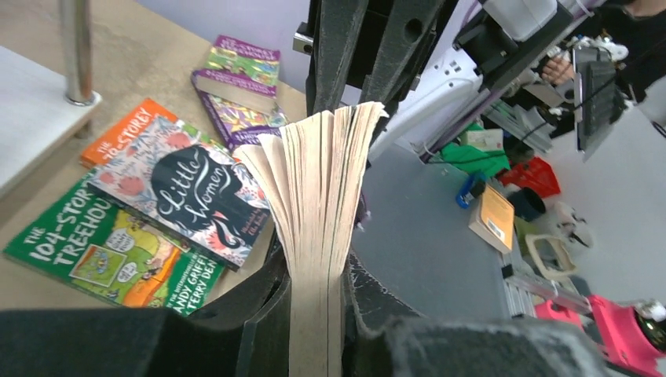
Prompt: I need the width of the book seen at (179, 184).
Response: 191 mm

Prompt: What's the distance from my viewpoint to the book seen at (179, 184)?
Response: 426 mm

